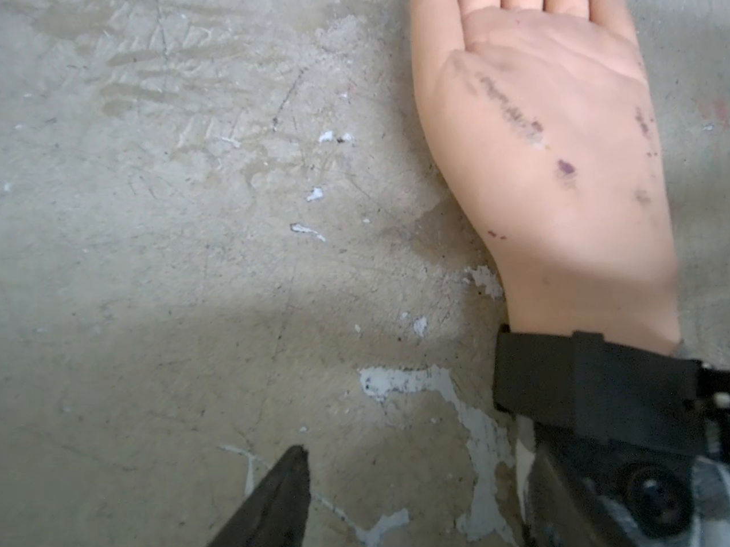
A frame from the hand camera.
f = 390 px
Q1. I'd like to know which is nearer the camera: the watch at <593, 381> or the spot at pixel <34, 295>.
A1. The watch at <593, 381>

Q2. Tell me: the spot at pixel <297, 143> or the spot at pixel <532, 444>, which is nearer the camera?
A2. The spot at pixel <532, 444>

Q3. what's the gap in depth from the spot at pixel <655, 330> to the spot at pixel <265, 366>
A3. 3 cm

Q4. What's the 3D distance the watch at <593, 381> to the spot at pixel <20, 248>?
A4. 15 cm

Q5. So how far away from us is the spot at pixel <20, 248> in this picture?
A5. 12 cm

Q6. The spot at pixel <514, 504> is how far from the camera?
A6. 13 cm

